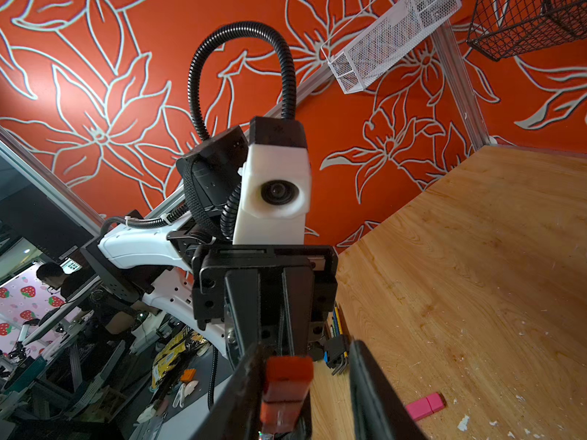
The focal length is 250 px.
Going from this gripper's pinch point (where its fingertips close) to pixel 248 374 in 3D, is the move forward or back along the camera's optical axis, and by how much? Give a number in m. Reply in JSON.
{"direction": "back", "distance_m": 0.017}

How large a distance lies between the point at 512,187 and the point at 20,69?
1139mm

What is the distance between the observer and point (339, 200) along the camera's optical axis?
772 millimetres

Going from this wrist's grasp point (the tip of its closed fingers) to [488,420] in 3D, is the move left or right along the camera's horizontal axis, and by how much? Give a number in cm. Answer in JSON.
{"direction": "right", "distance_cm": 23.8}

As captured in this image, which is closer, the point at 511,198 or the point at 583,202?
the point at 583,202

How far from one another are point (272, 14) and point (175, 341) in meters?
1.016

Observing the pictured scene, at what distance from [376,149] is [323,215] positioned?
24.8cm

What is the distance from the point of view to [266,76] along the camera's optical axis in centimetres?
62.9

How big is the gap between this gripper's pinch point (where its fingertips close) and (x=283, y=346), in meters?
0.070

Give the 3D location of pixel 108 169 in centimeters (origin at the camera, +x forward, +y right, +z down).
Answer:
(67.6, -48.3, -12.5)

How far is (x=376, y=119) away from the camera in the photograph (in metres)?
0.696

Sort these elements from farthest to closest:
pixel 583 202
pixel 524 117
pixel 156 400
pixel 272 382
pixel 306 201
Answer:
pixel 156 400, pixel 524 117, pixel 583 202, pixel 306 201, pixel 272 382

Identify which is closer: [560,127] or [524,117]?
[560,127]

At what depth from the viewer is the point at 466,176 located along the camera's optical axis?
65.0 cm

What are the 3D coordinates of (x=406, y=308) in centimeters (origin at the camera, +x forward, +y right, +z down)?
(48.3, 22.7, 16.4)

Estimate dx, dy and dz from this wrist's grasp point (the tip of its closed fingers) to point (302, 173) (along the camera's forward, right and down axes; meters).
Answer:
(0.037, -0.001, -0.072)

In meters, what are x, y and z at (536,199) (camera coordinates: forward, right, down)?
(0.465, 0.490, -0.039)

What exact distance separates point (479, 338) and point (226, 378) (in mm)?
597

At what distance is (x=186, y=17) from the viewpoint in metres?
0.574

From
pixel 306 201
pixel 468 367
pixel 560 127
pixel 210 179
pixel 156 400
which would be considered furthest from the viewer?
pixel 156 400

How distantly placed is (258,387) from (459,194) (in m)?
0.703

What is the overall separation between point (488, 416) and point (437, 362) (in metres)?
0.084

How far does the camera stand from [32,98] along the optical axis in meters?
0.608

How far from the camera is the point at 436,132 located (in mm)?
723

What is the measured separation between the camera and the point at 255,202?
0.142 metres

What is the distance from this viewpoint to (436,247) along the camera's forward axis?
54.3 cm
